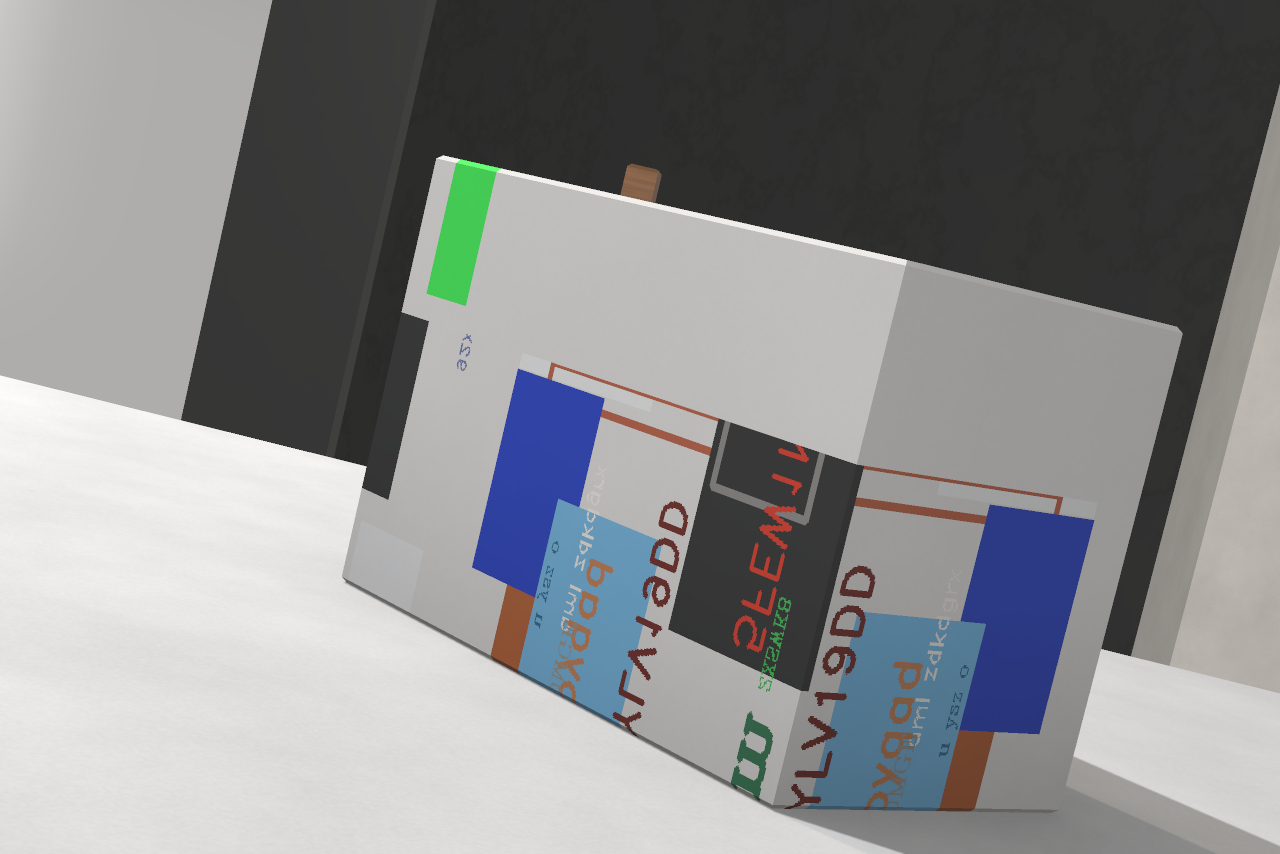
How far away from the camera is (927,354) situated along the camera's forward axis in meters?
0.311

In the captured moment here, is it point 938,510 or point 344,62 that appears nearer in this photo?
point 938,510

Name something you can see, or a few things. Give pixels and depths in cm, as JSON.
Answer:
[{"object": "box", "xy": [760, 491], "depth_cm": 32.1}]

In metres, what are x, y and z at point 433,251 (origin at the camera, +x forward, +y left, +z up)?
(0.393, 0.037, 0.031)

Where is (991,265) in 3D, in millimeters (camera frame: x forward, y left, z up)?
(3629, -576, 265)

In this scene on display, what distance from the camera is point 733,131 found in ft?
13.716

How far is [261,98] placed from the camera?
135.14 inches

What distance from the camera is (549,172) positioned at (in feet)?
15.182

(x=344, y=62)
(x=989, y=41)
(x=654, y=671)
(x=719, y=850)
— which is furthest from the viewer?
(x=989, y=41)

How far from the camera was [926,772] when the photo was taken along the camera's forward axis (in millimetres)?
330

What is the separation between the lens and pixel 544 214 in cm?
36.9

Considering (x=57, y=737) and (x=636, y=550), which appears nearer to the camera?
(x=57, y=737)

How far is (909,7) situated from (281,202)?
3.838ft

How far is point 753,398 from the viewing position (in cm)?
32.5

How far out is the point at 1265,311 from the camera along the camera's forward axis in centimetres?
151.7

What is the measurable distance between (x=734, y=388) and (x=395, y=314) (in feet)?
15.541

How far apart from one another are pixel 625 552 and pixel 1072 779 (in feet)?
0.313

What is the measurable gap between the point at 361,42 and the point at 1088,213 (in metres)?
1.165
